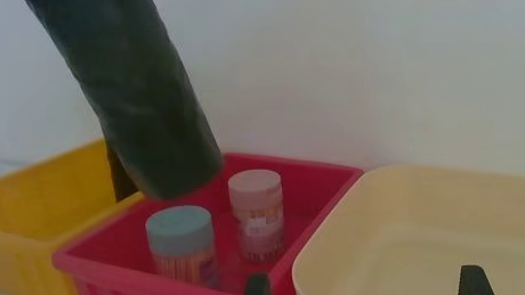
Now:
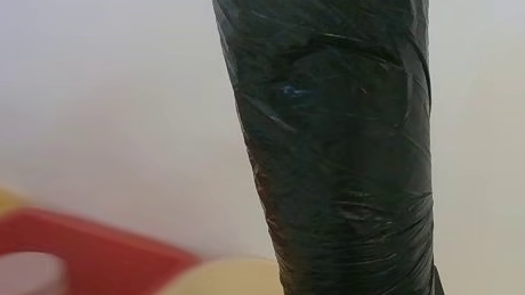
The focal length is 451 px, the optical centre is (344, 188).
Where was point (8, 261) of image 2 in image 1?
[246, 175]
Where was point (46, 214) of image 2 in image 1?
[243, 155]
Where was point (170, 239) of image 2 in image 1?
[338, 162]
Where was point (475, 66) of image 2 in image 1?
out of view
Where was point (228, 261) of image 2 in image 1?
[390, 168]
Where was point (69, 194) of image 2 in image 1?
[256, 139]
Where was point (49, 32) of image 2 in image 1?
[244, 16]
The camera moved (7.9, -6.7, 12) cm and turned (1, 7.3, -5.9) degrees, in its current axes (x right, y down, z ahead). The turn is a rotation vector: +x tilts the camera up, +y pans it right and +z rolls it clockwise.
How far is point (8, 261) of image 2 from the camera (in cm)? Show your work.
Match in image 1: (246, 175)
Lens distortion: small
With the camera's turn undone = (246, 175) rotated by (-1, -7.3, 5.9) degrees = (185, 169)
Parallax in x = 185 - 8 = 177 px
Pixels from centre = 185 - 344 = -159 px
Depth = (focal length * move right - pixels from centre * move ahead) / parallax = (451 * 7.9 - (-159) * 12) / 177 = (3562.9 - (-1908)) / 177 = 5470.9 / 177 = 30.9 cm
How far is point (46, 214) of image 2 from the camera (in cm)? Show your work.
Match in image 1: (243, 155)
Lens distortion: small
With the camera's turn undone = (243, 155) rotated by (-1, -7.3, 5.9) degrees = (185, 148)
Parallax in x = 185 - 46 = 139 px
Pixels from centre = 185 - 344 = -159 px
Depth = (focal length * move right - pixels from centre * move ahead) / parallax = (451 * 7.9 - (-159) * 12) / 139 = (3562.9 - (-1908)) / 139 = 5470.9 / 139 = 39.4 cm
